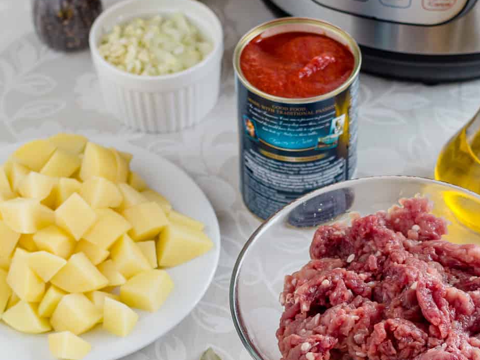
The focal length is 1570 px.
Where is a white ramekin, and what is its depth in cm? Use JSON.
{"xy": [169, 88], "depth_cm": 110.5}
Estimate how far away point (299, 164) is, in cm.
101.5
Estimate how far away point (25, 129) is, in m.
1.14
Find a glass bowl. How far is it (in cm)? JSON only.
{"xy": [370, 197], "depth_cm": 97.7}
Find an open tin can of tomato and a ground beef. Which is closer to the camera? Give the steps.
Open tin can of tomato: pixel (295, 110), depth ≈ 98.4 cm
Ground beef: pixel (398, 313), depth ≈ 88.0 cm
Comparison: 88.0 < 98.4
Closer: ground beef
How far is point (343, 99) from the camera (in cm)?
99.2
